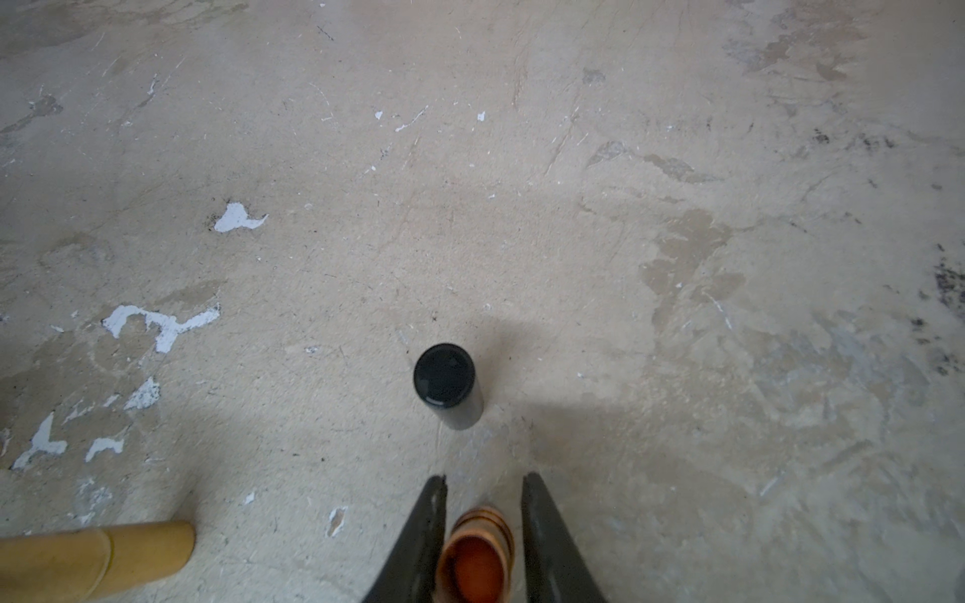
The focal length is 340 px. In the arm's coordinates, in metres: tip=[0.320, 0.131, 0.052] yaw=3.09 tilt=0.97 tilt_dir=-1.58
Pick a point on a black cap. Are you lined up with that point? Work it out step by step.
Black cap: at (448, 384)
Where the gripper would land if lowered straight down: (489, 496)
Error right in the picture ≈ -0.010 m
Error up in the picture ≈ 0.028 m
Picture right, in the arm's axes = (cos(yaw), sin(yaw)) = (cos(3.09), sin(3.09)) = (-0.999, 0.052)
Picture up, in the arm's axes = (-sin(yaw), cos(yaw)) = (-0.052, -0.999)
Move = error right × picture right + error up × picture up = -0.010 × (-0.999, 0.052) + 0.028 × (-0.052, -0.999) = (0.009, -0.028) m
Target = tip + move = (0.320, 0.131) + (0.009, -0.028) = (0.329, 0.103) m
Length of the move = √(0.009² + (-0.028)²) = 0.029 m
Lined up (within 0.02 m)? 0.029 ≥ 0.02, so no
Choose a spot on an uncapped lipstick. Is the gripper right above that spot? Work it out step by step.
Uncapped lipstick: at (476, 558)
Where the gripper would land if lowered straight down: (489, 496)
Error right in the picture ≈ -0.001 m
Error up in the picture ≈ -0.013 m
Picture right, in the arm's axes = (cos(yaw), sin(yaw)) = (cos(3.09), sin(3.09)) = (-0.999, 0.052)
Picture up, in the arm's axes = (-sin(yaw), cos(yaw)) = (-0.052, -0.999)
Move = error right × picture right + error up × picture up = -0.001 × (-0.999, 0.052) + (-0.013) × (-0.052, -0.999) = (0.002, 0.013) m
Target = tip + move = (0.320, 0.131) + (0.002, 0.013) = (0.322, 0.144) m
Length of the move = √(0.002² + 0.013²) = 0.013 m
Lined up (within 0.02 m)? 0.013 < 0.02, so yes
